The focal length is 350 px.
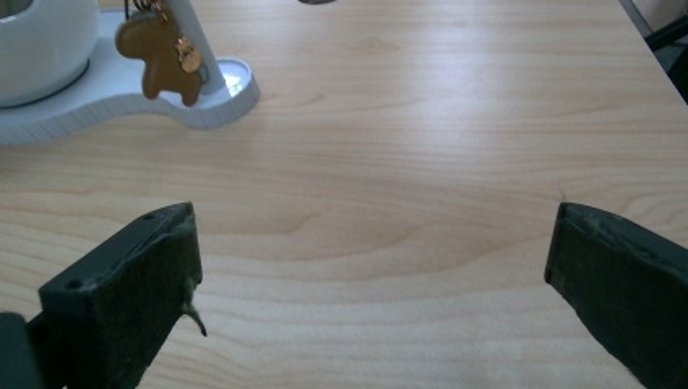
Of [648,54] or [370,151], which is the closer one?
[370,151]

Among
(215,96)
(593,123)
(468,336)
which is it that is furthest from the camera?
(215,96)

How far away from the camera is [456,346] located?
0.438ft

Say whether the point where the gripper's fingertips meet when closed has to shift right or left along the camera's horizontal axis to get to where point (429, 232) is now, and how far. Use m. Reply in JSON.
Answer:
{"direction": "right", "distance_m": 0.032}

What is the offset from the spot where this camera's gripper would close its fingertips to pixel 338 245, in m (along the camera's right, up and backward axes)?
(-0.011, -0.015, -0.053)

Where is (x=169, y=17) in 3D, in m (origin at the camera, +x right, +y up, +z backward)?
(-0.094, 0.097, -0.191)

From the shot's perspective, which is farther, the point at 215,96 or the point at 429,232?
the point at 215,96

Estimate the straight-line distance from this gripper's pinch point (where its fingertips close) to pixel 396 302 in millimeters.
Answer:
52

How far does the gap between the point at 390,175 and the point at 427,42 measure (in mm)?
138

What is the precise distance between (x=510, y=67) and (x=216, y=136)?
201 millimetres

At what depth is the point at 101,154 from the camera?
224 millimetres

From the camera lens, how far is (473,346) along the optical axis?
133 mm

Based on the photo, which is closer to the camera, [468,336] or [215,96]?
[468,336]

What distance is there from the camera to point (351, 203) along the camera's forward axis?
180 mm

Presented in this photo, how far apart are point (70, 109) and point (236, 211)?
0.15 metres

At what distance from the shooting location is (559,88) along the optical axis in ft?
0.72

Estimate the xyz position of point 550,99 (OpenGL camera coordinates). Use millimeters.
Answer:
(128, 59, -214)

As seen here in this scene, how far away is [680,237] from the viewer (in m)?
0.15

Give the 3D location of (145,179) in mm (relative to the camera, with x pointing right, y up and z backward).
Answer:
(-116, 10, -206)

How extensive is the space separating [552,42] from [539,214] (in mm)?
159

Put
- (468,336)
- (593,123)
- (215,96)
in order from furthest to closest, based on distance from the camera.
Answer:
(215,96) > (593,123) > (468,336)

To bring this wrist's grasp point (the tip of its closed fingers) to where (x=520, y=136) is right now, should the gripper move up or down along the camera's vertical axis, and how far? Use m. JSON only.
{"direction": "up", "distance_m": 0.041}

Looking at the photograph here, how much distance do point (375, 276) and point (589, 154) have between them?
0.436ft

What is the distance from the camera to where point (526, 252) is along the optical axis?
0.15 m

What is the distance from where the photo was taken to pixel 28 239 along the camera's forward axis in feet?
0.61

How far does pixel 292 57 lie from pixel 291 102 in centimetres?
5.8

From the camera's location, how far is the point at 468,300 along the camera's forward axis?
5.66 inches
